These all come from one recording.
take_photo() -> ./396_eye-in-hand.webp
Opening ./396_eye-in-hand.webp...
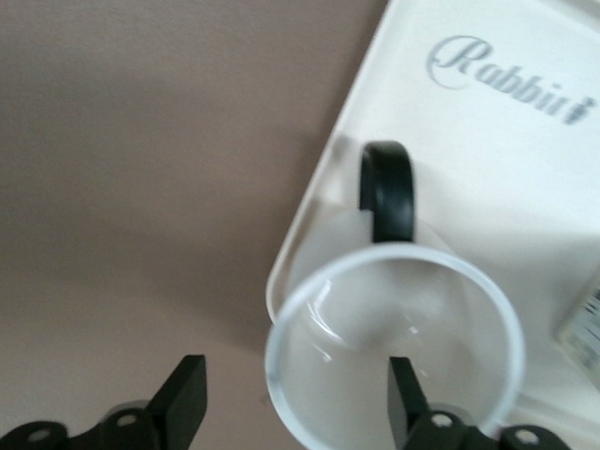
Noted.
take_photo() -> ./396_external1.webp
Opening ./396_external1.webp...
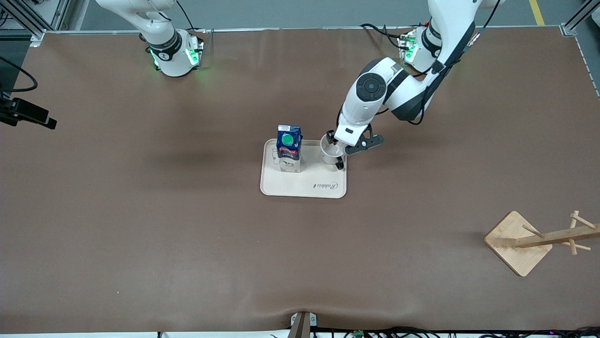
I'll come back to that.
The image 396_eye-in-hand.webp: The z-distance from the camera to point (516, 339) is 15.3 cm.
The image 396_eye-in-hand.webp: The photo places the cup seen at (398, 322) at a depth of 24.6 cm.
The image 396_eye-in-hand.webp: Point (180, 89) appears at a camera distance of 22.3 cm.
